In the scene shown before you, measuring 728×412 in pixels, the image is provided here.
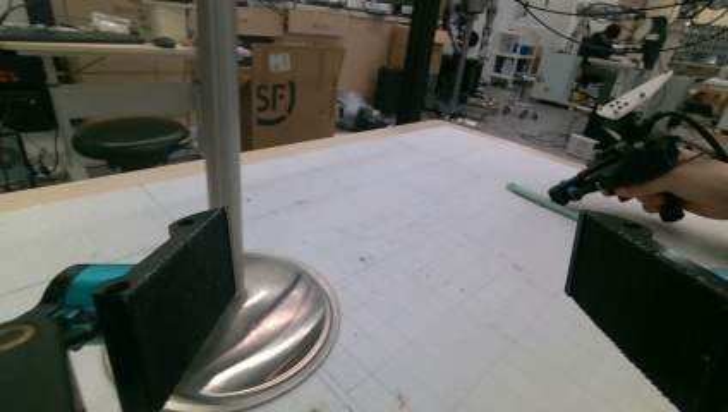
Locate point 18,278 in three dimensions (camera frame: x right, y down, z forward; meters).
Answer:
(-0.250, 0.053, 0.268)

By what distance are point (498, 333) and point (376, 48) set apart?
3368 millimetres

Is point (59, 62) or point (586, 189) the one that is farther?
point (59, 62)

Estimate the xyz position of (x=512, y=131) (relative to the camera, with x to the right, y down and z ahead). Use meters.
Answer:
(1.311, -0.663, 3.288)

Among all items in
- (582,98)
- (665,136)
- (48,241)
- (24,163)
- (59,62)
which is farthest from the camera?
(582,98)

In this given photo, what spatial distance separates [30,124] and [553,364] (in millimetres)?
2672

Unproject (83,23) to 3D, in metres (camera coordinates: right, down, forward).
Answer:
(-1.279, -0.834, 1.683)

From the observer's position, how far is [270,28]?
99.15 inches

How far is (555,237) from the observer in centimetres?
41.5

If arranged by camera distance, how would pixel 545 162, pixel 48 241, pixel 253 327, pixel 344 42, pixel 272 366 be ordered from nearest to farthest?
pixel 272 366 < pixel 253 327 < pixel 48 241 < pixel 545 162 < pixel 344 42

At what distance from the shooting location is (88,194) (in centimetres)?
38.5

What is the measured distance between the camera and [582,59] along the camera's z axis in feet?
12.646

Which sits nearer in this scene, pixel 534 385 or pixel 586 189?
pixel 534 385

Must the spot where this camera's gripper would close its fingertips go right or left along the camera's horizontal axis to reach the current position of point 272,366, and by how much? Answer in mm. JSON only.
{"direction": "left", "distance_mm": 65}

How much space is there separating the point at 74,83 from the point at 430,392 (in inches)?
85.92

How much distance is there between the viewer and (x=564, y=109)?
13.776 feet

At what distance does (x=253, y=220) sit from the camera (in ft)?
1.231

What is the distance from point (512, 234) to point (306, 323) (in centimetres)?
26.0

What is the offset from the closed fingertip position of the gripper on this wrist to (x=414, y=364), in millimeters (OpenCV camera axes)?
(23, 95, 127)

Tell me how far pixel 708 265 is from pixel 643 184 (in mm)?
106

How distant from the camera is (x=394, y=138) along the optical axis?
2.296ft

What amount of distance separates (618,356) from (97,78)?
2245mm

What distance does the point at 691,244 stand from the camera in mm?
442

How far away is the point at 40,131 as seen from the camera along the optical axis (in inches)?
79.43

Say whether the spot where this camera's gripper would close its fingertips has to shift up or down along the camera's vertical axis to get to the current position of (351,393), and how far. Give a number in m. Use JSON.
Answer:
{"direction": "down", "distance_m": 0.102}

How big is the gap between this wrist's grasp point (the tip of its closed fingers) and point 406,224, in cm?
29.4

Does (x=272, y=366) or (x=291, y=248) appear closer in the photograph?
(x=272, y=366)
